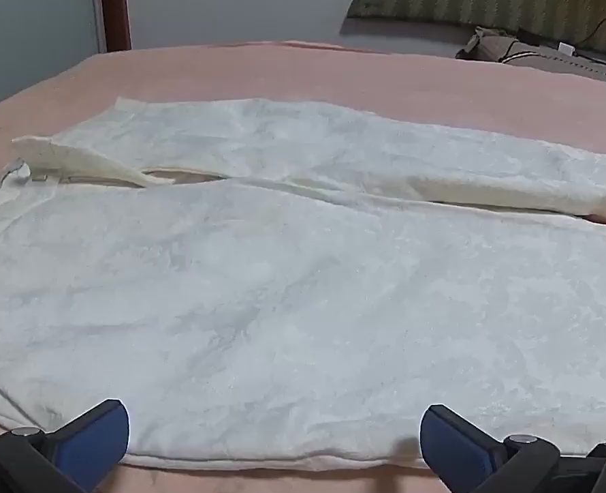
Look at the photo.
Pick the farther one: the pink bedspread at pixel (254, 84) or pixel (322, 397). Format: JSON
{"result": "pink bedspread at pixel (254, 84)"}
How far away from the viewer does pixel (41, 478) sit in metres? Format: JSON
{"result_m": 0.073}
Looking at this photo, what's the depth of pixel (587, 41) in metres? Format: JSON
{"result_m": 1.368}
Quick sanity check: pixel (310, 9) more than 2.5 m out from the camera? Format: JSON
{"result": false}
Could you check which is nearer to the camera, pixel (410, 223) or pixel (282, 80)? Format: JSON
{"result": "pixel (410, 223)"}
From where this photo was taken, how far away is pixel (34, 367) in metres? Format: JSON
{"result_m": 0.181}
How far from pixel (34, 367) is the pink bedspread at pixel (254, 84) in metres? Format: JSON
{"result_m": 0.492}
